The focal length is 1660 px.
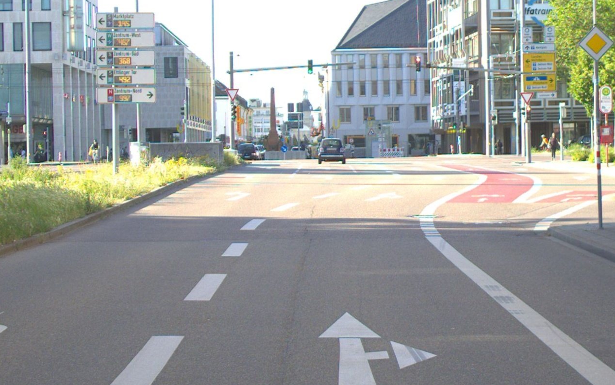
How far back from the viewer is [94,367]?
1138cm

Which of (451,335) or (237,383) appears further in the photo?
(451,335)

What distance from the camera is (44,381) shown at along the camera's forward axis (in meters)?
10.6

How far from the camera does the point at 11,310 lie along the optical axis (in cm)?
1490

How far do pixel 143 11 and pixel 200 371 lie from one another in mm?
41027

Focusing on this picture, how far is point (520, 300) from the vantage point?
16177mm

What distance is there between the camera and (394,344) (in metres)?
12.7

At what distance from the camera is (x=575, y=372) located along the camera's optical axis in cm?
1117

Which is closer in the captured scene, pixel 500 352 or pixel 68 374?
pixel 68 374

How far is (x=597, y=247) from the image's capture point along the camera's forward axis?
77.8ft

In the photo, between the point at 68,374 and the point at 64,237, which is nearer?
the point at 68,374

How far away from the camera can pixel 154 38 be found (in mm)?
51421

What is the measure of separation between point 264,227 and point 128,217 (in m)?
3.92

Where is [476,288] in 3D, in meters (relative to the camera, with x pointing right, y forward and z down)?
(1.78, 17.50, 1.01)

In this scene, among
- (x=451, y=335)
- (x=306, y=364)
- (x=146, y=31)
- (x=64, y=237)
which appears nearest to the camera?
(x=306, y=364)

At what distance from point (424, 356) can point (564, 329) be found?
2152 millimetres

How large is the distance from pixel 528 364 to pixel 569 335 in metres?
1.86

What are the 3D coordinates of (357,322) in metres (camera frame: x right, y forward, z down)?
(0.42, 14.13, 1.10)

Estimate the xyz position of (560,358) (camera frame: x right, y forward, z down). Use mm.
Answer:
(1802, 11829, 1173)

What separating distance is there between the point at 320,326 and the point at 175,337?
1.45m

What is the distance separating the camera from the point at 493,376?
11.1 meters

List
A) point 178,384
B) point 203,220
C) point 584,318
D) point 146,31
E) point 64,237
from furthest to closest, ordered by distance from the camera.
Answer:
1. point 146,31
2. point 203,220
3. point 64,237
4. point 584,318
5. point 178,384

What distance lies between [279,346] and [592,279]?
695 centimetres
